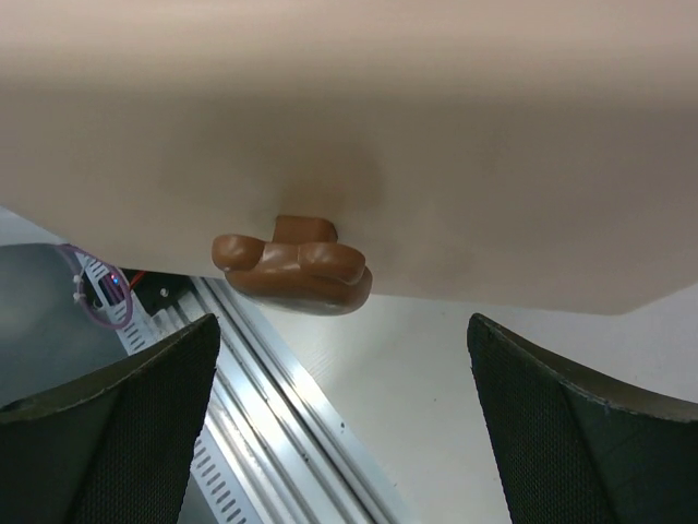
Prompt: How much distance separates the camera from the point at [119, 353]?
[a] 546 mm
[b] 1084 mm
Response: [a] 546 mm

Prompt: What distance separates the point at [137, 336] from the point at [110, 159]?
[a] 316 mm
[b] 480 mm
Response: [b] 480 mm

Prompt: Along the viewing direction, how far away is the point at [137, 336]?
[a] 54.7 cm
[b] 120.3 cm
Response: [a] 54.7 cm

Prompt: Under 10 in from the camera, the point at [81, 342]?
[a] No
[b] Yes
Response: [a] No

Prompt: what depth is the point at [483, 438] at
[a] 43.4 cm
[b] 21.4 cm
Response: [a] 43.4 cm

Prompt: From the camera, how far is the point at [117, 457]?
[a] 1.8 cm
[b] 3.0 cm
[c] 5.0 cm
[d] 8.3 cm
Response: [d] 8.3 cm

